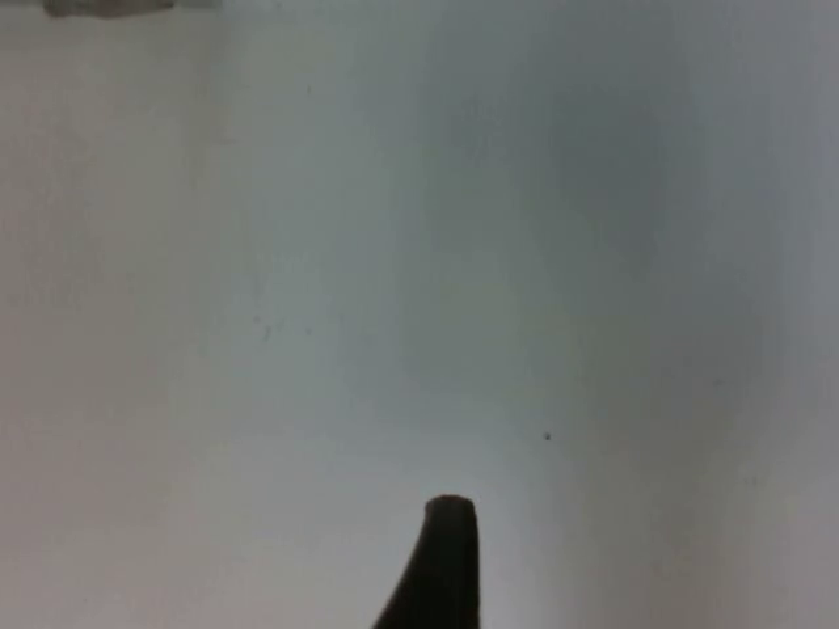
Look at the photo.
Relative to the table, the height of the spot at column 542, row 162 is 0.0 inches.
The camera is 11.9 inches above the table.
